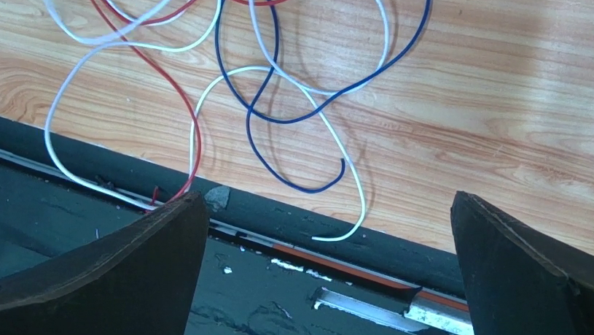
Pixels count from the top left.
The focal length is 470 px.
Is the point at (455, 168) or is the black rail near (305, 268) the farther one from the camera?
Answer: the black rail near (305, 268)
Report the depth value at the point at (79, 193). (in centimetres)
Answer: 34.7cm
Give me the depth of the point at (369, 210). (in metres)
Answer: 0.267m
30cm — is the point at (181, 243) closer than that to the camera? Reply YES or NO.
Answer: YES
